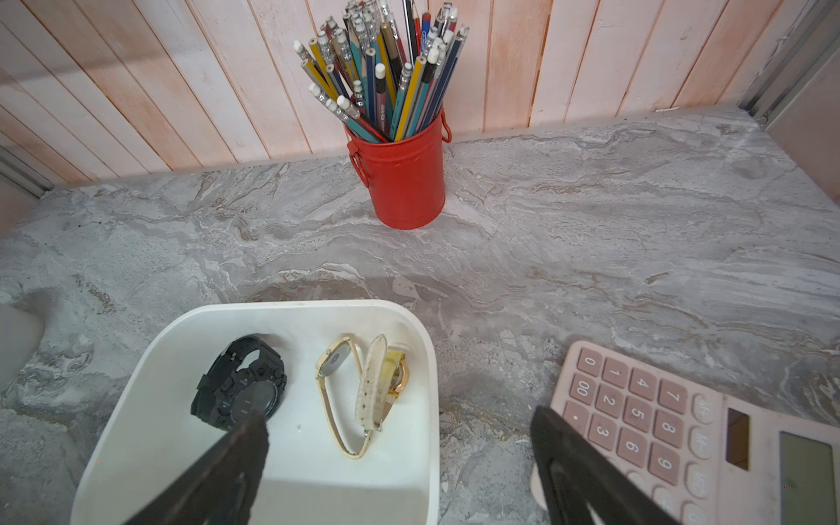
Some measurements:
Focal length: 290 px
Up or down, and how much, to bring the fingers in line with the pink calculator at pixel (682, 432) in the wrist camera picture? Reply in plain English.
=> Go 9.6 cm down.
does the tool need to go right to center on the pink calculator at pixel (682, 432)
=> yep
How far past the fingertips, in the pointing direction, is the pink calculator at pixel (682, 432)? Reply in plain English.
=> Looks like 6.6 cm.
